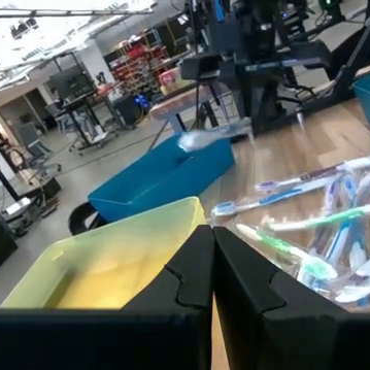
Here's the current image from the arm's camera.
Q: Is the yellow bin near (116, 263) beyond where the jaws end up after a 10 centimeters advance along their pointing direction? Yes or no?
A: Yes
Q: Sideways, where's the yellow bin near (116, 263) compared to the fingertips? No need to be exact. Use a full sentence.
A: Centering the tool tip on the yellow bin near (116, 263) calls for a sideways translation of 12 centimeters left.
